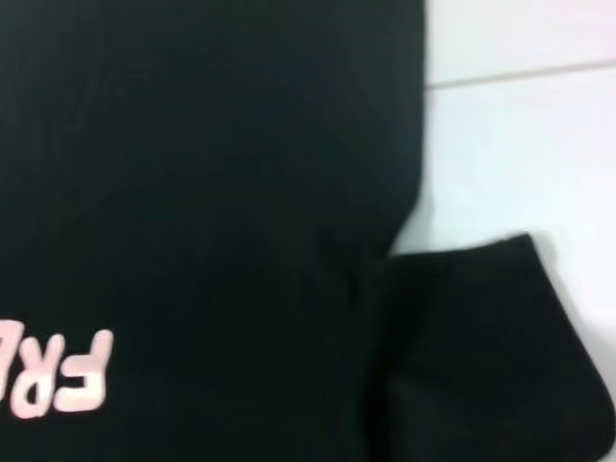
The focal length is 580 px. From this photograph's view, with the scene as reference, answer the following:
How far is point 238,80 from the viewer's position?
41.5 cm

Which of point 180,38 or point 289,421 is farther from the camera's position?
point 180,38

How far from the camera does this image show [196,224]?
367 mm

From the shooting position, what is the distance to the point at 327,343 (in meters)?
0.296

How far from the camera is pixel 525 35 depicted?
0.338 metres

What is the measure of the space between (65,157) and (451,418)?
34.5 centimetres

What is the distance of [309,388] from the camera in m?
0.288

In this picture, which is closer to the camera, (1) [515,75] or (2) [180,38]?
(1) [515,75]

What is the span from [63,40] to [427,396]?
454mm

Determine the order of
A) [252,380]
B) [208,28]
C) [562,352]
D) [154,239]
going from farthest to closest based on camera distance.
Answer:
[208,28] > [154,239] > [252,380] > [562,352]

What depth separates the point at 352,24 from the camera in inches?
15.59

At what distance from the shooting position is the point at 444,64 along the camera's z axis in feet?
1.149

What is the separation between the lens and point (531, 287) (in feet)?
0.885

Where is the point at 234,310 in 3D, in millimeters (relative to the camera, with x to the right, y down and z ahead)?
(-45, 44, 327)

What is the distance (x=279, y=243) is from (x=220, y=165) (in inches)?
3.16

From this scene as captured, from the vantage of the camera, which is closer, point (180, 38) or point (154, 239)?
point (154, 239)

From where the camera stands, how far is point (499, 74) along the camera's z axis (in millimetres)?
332

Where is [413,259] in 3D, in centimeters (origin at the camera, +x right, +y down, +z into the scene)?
(5.1, 1.4, 29.6)

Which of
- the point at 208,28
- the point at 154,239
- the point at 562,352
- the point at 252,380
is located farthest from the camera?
the point at 208,28

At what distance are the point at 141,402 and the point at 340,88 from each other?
0.223 m

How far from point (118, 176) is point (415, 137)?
21.4 centimetres

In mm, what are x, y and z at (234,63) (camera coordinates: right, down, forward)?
(-58, -123, 425)

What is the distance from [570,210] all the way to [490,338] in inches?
2.89
